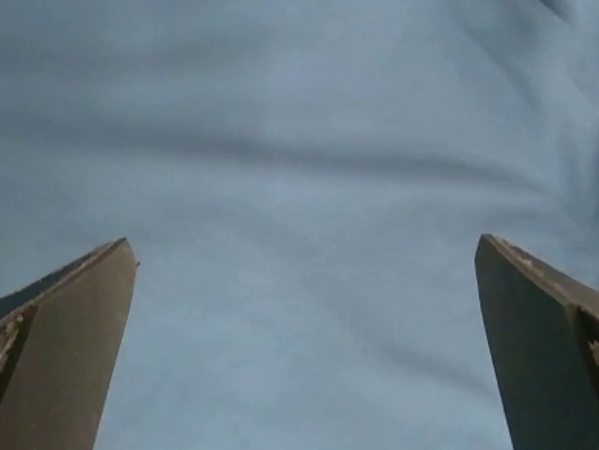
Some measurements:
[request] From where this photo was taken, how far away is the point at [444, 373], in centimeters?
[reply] 40.0 cm
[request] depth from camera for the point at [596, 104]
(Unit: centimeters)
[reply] 49.1 cm
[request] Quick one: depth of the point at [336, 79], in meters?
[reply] 0.288 m
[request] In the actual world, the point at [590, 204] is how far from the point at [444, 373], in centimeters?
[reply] 22.7 cm
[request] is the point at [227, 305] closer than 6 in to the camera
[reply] No
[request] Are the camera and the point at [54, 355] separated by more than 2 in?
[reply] Yes
